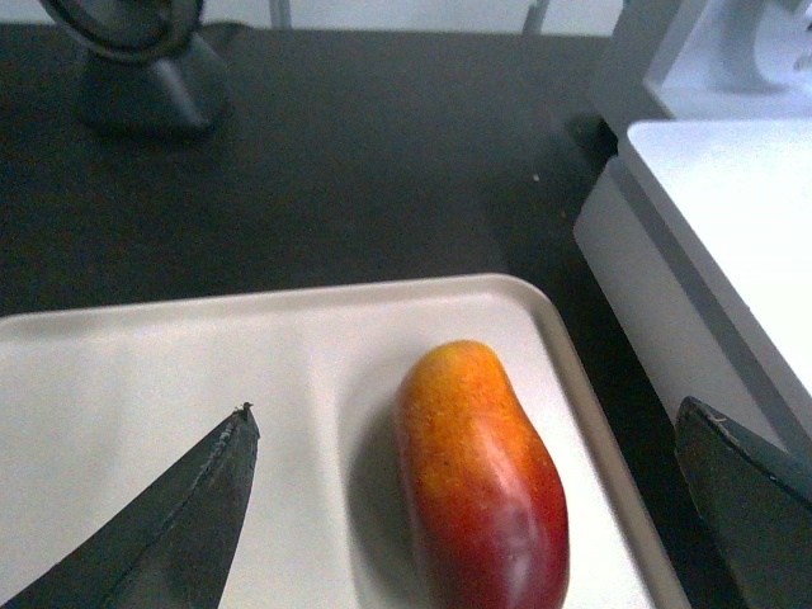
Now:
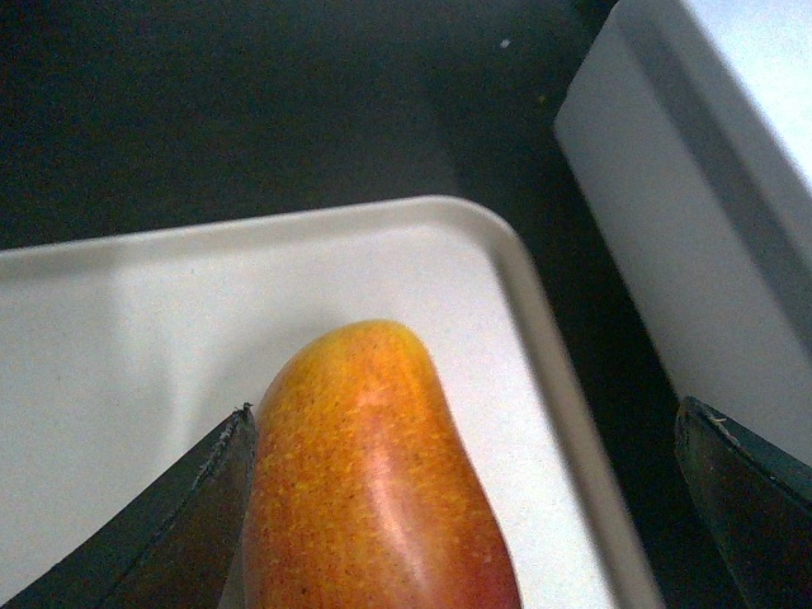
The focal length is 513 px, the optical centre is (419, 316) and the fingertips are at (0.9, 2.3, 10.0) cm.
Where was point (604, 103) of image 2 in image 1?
[605, 222]
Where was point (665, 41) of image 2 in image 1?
[640, 190]
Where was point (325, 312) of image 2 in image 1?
[424, 344]
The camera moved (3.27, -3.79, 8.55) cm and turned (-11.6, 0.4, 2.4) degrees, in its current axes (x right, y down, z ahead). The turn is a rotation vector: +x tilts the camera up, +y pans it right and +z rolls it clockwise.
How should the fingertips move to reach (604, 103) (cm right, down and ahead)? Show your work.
In image 1: (605, 222)
Lens distortion: small
Without the rotation = (605, 222) rotated by (11.6, -0.4, -2.4) degrees = (606, 101)
Parallax in x = 606 − 604 = 2 px, too small to triangulate
Estimated depth ≈ 17.0 cm
Right of the camera = (x − centre x) × depth ÷ focal length = (604 − 419) × 17.0 ÷ 513 = 6.1 cm
Down from the camera = (y − centre y) × depth ÷ focal length = (103 − 316) × 17.0 ÷ 513 = -7.1 cm
Offset = (right, down, depth) − fingertips = (6.1, -7.1, 17.0) − (0.9, 2.3, 10.0) = (5.2, -9.4, 7.0) cm
Between the fingers? no
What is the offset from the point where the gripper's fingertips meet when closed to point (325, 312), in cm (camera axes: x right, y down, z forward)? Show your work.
In image 1: (424, 344)
Lens distortion: small
Without the rotation = (424, 344) rotated by (11.6, -0.4, -2.4) degrees = (419, 239)
Parallax in x = 419 − 325 = 94 px
Pixels from centre = 419 − 419 = 0 px
Depth = (focal length × move right − pixels from centre × move ahead) ÷ parallax = (513 × 3.27 − 0 × 8.55) ÷ 94 = (1677.51 − 0) ÷ 94 = 1677.51 ÷ 94 = 17.8 cm
Right of the camera = (x − centre x) × depth ÷ focal length = (325 − 419) × 17.8 ÷ 513 = -3.3 cm
Down from the camera = (y − centre y) × depth ÷ focal length = (312 − 316) × 17.8 ÷ 513 = -0.1 cm
Offset = (right, down, depth) − fingertips = (-3.3, -0.1, 17.8) − (0.9, 2.3, 10.0) = (-4.2, -2.4, 7.8) cm
Between the fingers? no
